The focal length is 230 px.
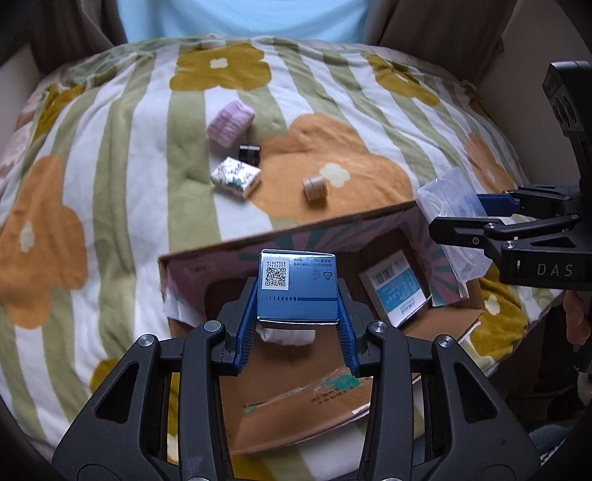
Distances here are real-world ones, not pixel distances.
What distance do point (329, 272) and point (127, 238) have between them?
302 millimetres

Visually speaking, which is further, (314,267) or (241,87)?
(241,87)

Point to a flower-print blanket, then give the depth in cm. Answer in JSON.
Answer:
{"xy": [110, 166], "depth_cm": 28.2}

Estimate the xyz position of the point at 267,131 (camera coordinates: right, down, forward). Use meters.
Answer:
(-0.047, -0.196, 0.378)

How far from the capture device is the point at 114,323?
218mm

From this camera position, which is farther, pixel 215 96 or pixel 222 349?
pixel 215 96

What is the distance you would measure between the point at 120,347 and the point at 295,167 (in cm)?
37.9

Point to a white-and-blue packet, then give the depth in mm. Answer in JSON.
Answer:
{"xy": [397, 286], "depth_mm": 292}

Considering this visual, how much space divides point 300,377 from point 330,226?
7.63 inches

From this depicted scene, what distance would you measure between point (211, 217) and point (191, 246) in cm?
5.2

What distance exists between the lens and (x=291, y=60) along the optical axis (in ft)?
1.62

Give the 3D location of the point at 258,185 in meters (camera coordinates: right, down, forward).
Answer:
(-0.053, -0.083, 0.340)

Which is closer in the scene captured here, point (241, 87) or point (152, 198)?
point (152, 198)

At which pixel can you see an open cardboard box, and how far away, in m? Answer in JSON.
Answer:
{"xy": [258, 407], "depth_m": 0.218}

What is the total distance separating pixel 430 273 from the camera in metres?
0.30

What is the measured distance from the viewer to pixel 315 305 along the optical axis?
102 millimetres

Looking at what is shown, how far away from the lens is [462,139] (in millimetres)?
498

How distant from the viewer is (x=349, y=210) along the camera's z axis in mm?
333

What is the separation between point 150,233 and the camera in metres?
0.28

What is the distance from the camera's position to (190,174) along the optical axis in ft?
1.07

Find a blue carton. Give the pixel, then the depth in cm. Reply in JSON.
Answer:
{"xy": [298, 288], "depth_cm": 10.5}
